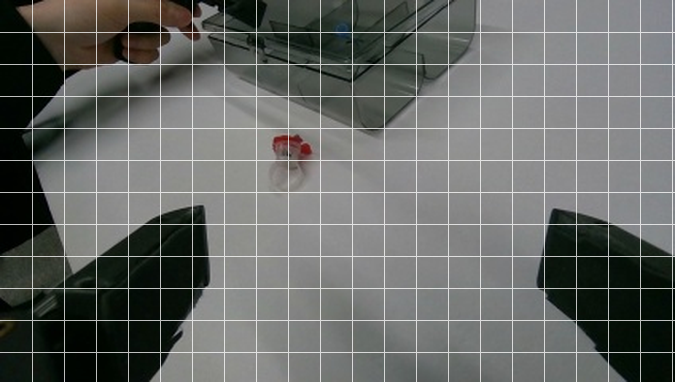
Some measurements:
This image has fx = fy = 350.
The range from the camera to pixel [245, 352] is 155 millimeters.
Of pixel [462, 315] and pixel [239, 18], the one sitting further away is pixel [239, 18].
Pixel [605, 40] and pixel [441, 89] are 105 millimeters apart.
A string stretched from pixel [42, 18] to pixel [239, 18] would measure 176 millimeters.
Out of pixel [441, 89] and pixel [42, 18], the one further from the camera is pixel [42, 18].
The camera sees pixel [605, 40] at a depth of 218 millimeters.
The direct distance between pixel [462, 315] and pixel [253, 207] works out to 132 millimeters.
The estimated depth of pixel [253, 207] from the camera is 213 millimeters.
